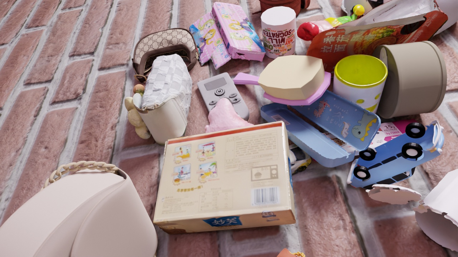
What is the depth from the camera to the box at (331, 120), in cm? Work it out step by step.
Edge pixels: (270, 103), (363, 150)
Real span parallel to the image plane ≈ 18.0 cm
Span in the image = sqrt((363 - 270)^2 + (150 - 103)^2) = 104 px
Focal length ≈ 330 px
Distance from the camera = focal length * real span / span in the image = 330 * 18.0 / 104 = 57.1 cm
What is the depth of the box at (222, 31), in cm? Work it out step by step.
Edge pixels: (193, 36), (258, 36)
Real span parallel to the image plane ≈ 16.1 cm
Span in the image = 258 - 193 = 65 px
Distance from the camera = focal length * real span / span in the image = 330 * 16.1 / 65 = 81.7 cm
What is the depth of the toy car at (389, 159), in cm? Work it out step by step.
Edge pixels: (347, 183), (443, 129)
Real span parallel to the image plane ≈ 15.9 cm
Span in the image = sqrt((443 - 347)^2 + (183 - 129)^2) = 110 px
Distance from the camera = focal length * real span / span in the image = 330 * 15.9 / 110 = 47.7 cm
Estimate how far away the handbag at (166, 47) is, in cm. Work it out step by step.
Edge pixels: (132, 62), (196, 46)
Real span parallel to the image plane ≈ 15.8 cm
Span in the image = sqrt((196 - 132)^2 + (62 - 46)^2) = 66 px
Distance from the camera = focal length * real span / span in the image = 330 * 15.8 / 66 = 79.0 cm
